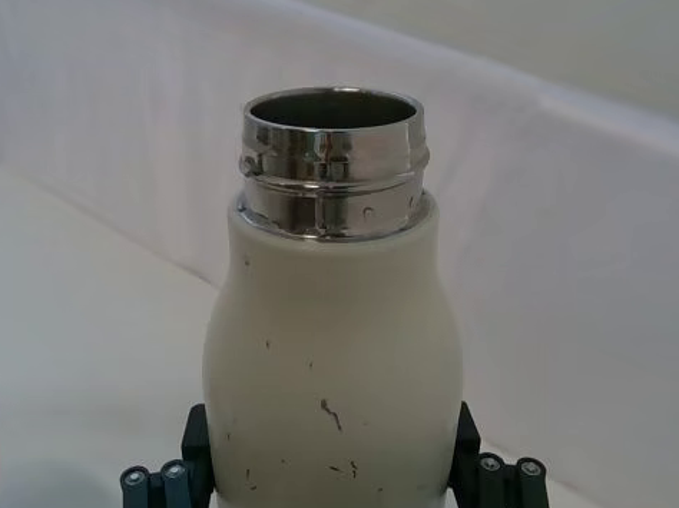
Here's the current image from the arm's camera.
How far apart, point to point, are point (396, 268) and point (29, 272)? In inches, please.
I get 20.3 inches.

Point (396, 268) — depth? In inches, please.
About 4.6 inches from the camera.

Tell me how far into the scene point (549, 196) sits, measured from the camera. In inches, please.
Point (549, 196) sits about 17.1 inches away.

delta depth point (29, 272) vs point (606, 119)? In inches, please.
I'd say 4.5 inches.

